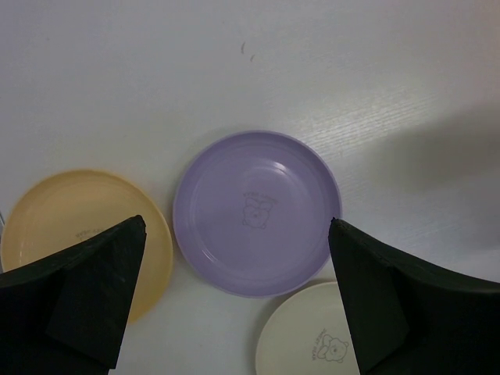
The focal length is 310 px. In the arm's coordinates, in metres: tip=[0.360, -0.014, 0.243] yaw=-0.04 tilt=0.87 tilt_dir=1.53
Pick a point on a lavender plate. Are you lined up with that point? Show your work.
Lavender plate: pixel (258, 201)
Spot straight below the gripper: (245, 203)
Offset right in the picture ≈ 0.016 m
Offset up in the picture ≈ 0.003 m
Picture right, in the arm's axes = (cos(yaw), sin(yaw)) = (cos(-0.04), sin(-0.04)) = (0.999, -0.040)
Picture up, in the arm's axes = (-sin(yaw), cos(yaw)) = (0.040, 0.999)
Move = offset right × picture right + offset up × picture up = 0.016 × (0.999, -0.040) + 0.003 × (0.040, 0.999) = (0.016, 0.002) m
New position = tip + move = (0.360, -0.014) + (0.016, 0.002) = (0.376, -0.012) m
Length of the move = √(0.016² + 0.002²) = 0.016 m
Lined up (within 0.02 m)? 0.016 < 0.02, so yes
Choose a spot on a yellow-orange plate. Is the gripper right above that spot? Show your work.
Yellow-orange plate: pixel (73, 205)
Spot straight below the gripper: (245, 203)
Offset right in the picture ≈ -0.209 m
Offset up in the picture ≈ 0.000 m
Picture right, in the arm's axes = (cos(yaw), sin(yaw)) = (cos(-0.04), sin(-0.04)) = (0.999, -0.040)
Picture up, in the arm's axes = (-sin(yaw), cos(yaw)) = (0.040, 0.999)
Move = offset right × picture right + offset up × picture up = -0.209 × (0.999, -0.040) + 0.000 × (0.040, 0.999) = (-0.209, 0.008) m
New position = tip + move = (0.360, -0.014) + (-0.209, 0.008) = (0.151, -0.006) m
Length of the move = √((-0.209)² + 0.008²) = 0.209 m
Lined up (within 0.02 m)? 0.209 ≥ 0.02, so no
